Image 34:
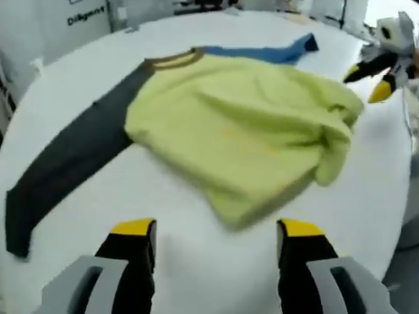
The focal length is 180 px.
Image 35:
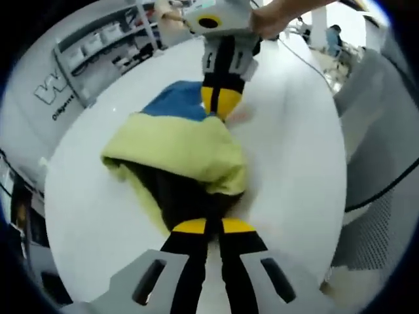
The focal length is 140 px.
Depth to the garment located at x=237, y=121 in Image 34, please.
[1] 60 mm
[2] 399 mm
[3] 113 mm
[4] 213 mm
[4]

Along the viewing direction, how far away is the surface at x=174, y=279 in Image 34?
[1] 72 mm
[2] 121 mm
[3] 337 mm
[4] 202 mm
[2]

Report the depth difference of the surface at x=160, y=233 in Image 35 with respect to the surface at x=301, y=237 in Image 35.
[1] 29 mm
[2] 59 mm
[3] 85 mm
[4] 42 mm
[1]

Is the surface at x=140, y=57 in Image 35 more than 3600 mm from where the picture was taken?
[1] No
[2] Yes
[1]

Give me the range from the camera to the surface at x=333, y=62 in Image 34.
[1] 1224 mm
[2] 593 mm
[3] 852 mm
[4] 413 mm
[4]

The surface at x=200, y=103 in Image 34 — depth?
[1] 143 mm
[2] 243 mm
[2]

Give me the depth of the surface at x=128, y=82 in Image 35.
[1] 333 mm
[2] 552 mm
[2]

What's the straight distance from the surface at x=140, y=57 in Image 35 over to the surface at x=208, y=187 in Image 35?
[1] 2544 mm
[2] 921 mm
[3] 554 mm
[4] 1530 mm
[1]

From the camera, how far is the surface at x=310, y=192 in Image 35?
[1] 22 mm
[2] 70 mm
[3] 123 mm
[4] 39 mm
[3]

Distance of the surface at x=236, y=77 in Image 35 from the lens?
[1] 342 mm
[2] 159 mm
[2]

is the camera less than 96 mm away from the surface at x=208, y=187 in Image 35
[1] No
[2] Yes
[1]

